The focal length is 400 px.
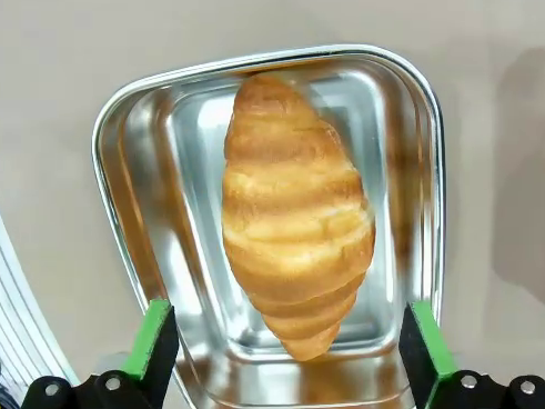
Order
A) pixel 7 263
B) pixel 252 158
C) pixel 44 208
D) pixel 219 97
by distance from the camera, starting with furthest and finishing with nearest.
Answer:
pixel 7 263
pixel 44 208
pixel 219 97
pixel 252 158

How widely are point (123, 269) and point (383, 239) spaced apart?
15.3 cm

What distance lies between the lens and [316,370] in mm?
222

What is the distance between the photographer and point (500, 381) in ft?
0.781

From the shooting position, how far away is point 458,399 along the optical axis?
81 mm

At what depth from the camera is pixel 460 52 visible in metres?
0.163

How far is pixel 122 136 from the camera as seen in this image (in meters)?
0.153

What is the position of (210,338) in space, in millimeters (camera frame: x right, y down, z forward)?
(-36, 77, 222)

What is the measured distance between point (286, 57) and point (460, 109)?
99 mm

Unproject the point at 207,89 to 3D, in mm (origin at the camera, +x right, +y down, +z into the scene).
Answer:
(-30, -51, 174)

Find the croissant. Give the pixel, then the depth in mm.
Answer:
[296, 222], 155 mm

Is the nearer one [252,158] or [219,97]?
[252,158]

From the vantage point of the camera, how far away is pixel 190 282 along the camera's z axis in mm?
209

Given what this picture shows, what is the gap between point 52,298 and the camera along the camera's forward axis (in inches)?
9.99

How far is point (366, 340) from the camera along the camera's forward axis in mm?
224

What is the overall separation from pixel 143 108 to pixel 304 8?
0.084 metres

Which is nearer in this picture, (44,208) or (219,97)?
(219,97)

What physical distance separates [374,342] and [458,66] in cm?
15.9
